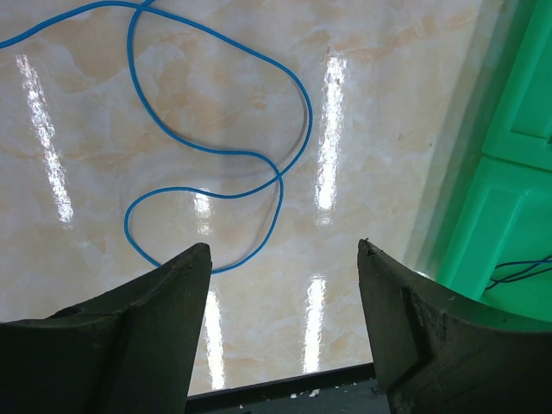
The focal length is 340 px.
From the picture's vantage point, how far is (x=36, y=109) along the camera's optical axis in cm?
15.6

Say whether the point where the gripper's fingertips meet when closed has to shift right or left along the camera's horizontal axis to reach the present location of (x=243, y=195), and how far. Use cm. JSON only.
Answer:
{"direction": "left", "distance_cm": 2.3}

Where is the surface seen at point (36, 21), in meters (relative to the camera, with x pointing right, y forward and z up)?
(-0.105, 0.143, 0.080)

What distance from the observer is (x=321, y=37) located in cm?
17.3

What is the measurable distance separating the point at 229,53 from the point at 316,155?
73 mm

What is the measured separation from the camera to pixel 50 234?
0.182m

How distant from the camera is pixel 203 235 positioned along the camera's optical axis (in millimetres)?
204

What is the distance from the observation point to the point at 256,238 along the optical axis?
0.699ft

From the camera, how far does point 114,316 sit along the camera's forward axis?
0.228 ft

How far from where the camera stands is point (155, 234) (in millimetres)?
196

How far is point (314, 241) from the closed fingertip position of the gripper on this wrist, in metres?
0.078

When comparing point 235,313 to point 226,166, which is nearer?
point 226,166

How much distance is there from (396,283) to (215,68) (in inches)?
5.23

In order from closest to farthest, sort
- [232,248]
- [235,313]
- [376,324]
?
[376,324] < [232,248] < [235,313]

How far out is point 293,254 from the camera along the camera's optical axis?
0.225 meters

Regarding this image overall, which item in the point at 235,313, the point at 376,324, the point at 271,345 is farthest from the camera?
the point at 271,345

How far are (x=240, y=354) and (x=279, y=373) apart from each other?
0.043 m

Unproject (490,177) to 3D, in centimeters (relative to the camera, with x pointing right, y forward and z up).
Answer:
(12.2, 19.4, 1.8)

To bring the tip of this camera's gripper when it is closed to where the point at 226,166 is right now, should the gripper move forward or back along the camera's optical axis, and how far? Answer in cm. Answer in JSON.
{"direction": "forward", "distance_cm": 4.0}

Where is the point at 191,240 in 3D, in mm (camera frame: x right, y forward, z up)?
(-53, 203, -20)

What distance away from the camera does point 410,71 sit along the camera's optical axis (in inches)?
7.53

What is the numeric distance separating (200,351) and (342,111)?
0.189 meters

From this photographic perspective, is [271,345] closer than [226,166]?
No

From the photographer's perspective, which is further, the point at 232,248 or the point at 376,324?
the point at 232,248

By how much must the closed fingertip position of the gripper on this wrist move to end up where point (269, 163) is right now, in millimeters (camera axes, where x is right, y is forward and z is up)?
(-7, 44, 44)

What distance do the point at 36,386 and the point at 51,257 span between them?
0.537 ft

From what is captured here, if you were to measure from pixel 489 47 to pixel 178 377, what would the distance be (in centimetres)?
23.3
